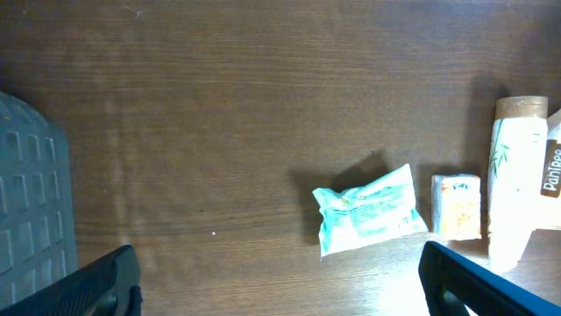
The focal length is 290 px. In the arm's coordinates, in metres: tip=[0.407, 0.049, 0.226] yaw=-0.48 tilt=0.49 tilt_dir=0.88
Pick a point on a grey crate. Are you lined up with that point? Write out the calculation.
Grey crate: at (38, 240)
Spot straight below the gripper: (256, 191)
Error right in the image ≈ -0.181 m
Error up in the image ≈ -0.033 m
Image right, in the arm's axes = (cos(yaw), sin(yaw)) = (cos(-0.48), sin(-0.48)) = (0.887, -0.462)
Image up, in the arm's axes = (-sin(yaw), cos(yaw)) = (0.462, 0.887)
Move = error right × image right + error up × image up = -0.181 × (0.887, -0.462) + (-0.033) × (0.462, 0.887) = (-0.176, 0.054) m
Goal = tip + move = (0.407, 0.049) + (-0.176, 0.054) = (0.231, 0.103) m
Length of the move = √((-0.176)² + 0.054²) = 0.184 m
Lined up (within 0.02 m)? 0.184 ≥ 0.02, so no
